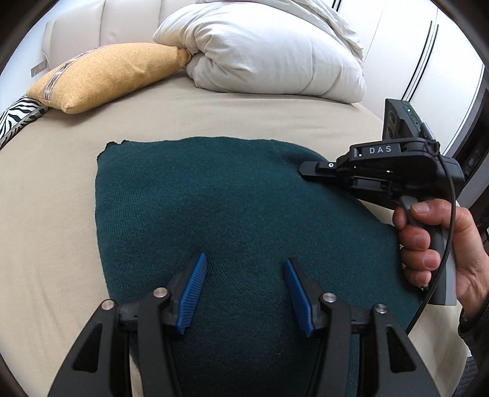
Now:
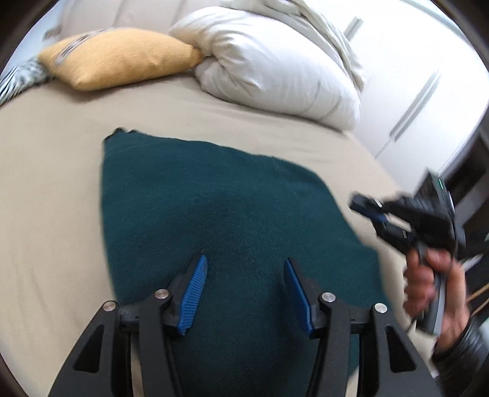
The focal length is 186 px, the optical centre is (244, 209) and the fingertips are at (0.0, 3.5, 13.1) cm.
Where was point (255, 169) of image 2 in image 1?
[252, 156]
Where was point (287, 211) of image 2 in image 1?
[289, 197]
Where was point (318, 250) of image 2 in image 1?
[329, 234]
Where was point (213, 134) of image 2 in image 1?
[208, 127]
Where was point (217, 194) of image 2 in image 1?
[208, 189]
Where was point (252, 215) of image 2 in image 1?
[249, 207]
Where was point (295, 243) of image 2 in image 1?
[301, 232]
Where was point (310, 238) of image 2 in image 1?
[317, 221]
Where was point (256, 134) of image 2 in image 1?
[255, 119]
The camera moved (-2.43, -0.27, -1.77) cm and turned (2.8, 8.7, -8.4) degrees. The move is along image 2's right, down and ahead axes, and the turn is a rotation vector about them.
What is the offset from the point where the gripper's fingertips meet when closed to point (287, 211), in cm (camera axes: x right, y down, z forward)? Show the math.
In image 1: (289, 197)
Lens distortion: small
Without the rotation = (289, 197) rotated by (-2.8, -8.7, 8.4) degrees = (261, 211)
Shift in x = 261 - 287 = -26 px
Pixels from centre = 261 - 244 = 17 px
Depth = (focal length * move right - pixels from centre * move ahead) / shift = (186 * (-2.43) - 17 * (-1.77)) / (-26) = (-451.98 - (-30.09)) / (-26) = -421.89 / (-26) = 16.2 cm
Right of the camera = (x - centre x) * depth / focal length = (287 - 244) * 16.2 / 186 = 3.7 cm
Down from the camera = (y - centre y) * depth / focal length = (211 - 209) * 16.2 / 186 = 0.2 cm
Offset = (right, down, depth) - fingertips = (3.7, 0.2, 16.2) - (0.0, 3.5, 13.1) = (3.7, -3.3, 3.1) cm
Between the fingers? no
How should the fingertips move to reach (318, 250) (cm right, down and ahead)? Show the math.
In image 1: (329, 234)
Lens distortion: small
Without the rotation = (329, 234) rotated by (-2.8, -8.7, 8.4) degrees = (293, 251)
Shift in x = 293 - 318 = -25 px
Pixels from centre = 293 - 244 = 49 px
Depth = (focal length * move right - pixels from centre * move ahead) / shift = (186 * (-2.43) - 49 * (-1.77)) / (-25) = (-451.98 - (-86.73)) / (-25) = -365.25 / (-25) = 14.6 cm
Right of the camera: about 6.2 cm
Down from the camera: about 3.5 cm
Offset = (right, down, depth) - fingertips = (6.2, 3.5, 14.6) - (0.0, 3.5, 13.1) = (6.2, 0.0, 1.5) cm
Between the fingers? no
